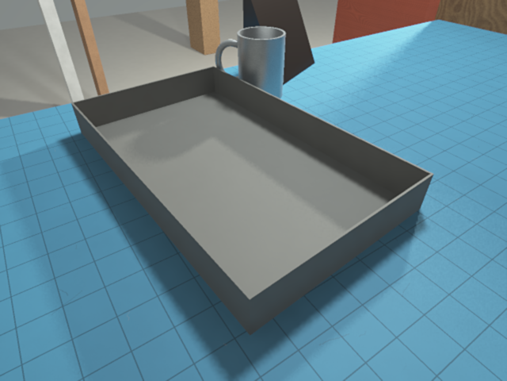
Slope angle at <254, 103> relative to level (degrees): 90
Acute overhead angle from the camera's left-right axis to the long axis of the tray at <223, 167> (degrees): 52
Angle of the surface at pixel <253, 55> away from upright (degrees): 0
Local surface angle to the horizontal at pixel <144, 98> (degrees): 90
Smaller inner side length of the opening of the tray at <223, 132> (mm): 212
